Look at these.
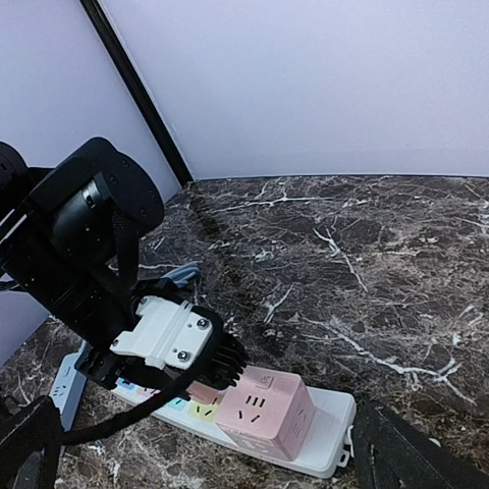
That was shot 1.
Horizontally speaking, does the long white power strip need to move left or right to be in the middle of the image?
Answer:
Left
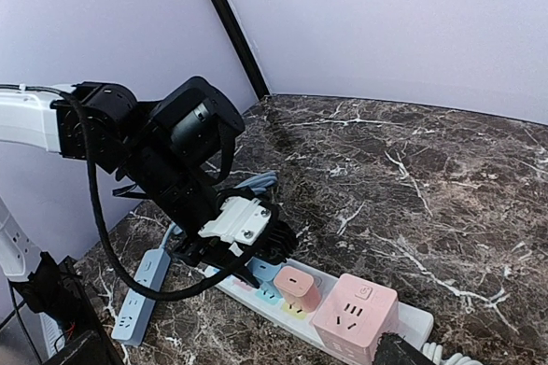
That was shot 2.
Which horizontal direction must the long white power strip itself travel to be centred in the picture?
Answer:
Left
